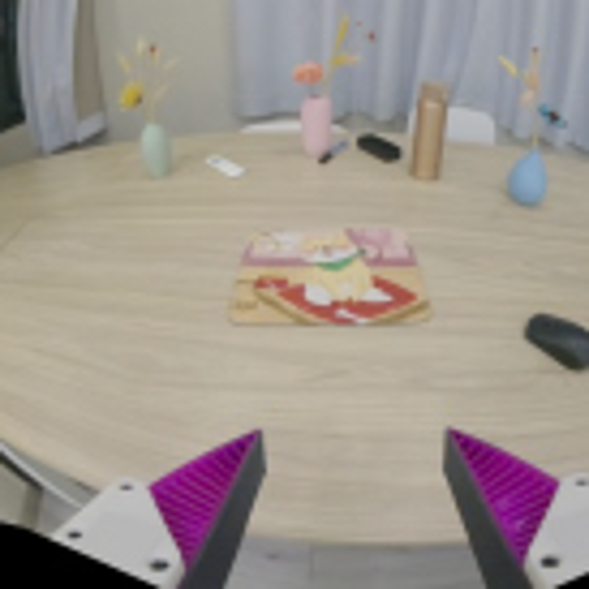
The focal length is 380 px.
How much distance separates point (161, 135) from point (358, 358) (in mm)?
672

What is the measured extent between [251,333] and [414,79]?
118.4 centimetres

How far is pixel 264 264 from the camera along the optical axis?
55.3 cm

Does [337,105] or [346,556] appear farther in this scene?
[337,105]

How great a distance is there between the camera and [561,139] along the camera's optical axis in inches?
44.10

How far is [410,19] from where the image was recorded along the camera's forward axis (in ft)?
3.36

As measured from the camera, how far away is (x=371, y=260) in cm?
54.8

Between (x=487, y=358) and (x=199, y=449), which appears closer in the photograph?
(x=199, y=449)

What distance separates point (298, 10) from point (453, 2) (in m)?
0.56

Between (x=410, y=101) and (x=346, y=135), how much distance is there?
0.47 m

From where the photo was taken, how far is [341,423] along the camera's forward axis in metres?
0.36

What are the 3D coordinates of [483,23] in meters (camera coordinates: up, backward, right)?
(0.979, -0.946, 0.620)

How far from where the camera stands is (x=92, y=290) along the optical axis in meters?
0.54

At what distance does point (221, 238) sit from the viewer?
61.7cm

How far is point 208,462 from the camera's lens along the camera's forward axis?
12.9 centimetres

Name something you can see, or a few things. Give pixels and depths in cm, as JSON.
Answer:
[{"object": "black mouse", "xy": [561, 341], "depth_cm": 37.1}]

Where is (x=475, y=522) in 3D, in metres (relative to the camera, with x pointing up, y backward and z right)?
(-0.073, -0.092, 0.054)

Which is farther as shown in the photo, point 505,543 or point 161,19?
point 161,19
